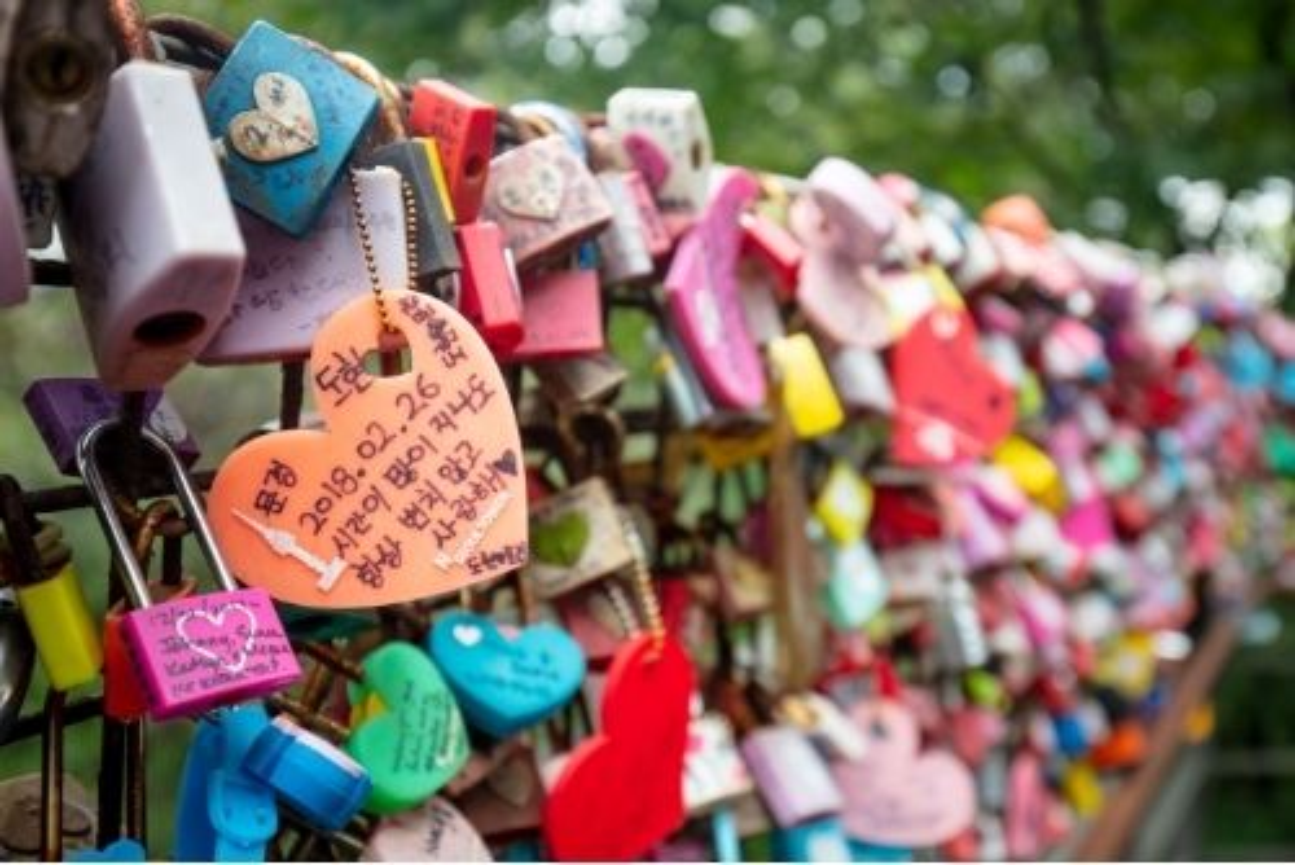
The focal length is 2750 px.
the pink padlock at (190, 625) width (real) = 1.3 inches
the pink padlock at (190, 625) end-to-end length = 2.9 inches
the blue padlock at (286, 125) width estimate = 1.6 inches
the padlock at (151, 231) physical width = 1.5 inches
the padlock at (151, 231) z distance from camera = 23.8 inches
